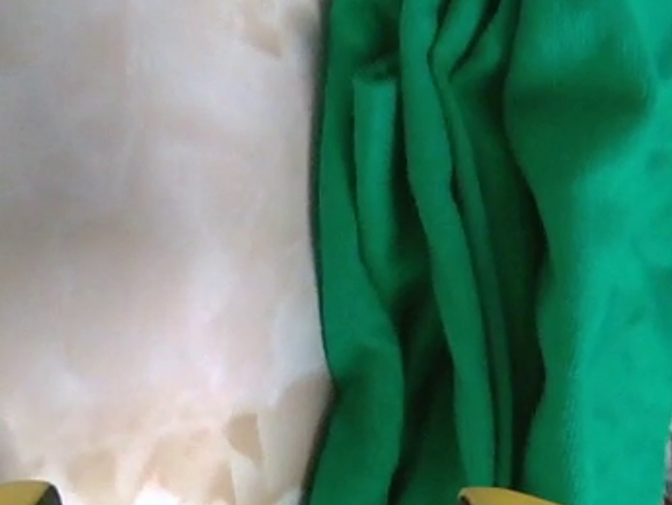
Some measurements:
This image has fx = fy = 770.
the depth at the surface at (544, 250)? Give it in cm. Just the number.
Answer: 13.7
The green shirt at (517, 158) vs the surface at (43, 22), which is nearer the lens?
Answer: surface at (43, 22)
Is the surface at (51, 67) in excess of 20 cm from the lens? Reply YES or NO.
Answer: NO.
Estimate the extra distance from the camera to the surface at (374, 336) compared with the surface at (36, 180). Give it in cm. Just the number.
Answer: 6.0
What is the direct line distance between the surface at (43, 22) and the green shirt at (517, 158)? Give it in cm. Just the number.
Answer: 8.2
